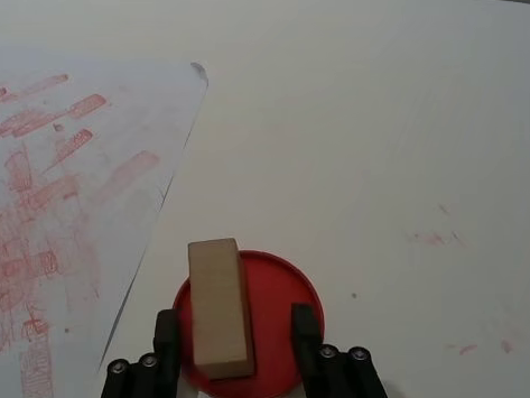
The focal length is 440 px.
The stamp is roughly 0.02 m across.
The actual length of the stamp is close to 0.05 m.
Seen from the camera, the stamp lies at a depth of 0.15 m.
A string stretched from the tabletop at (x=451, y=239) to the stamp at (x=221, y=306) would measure 0.12 m.
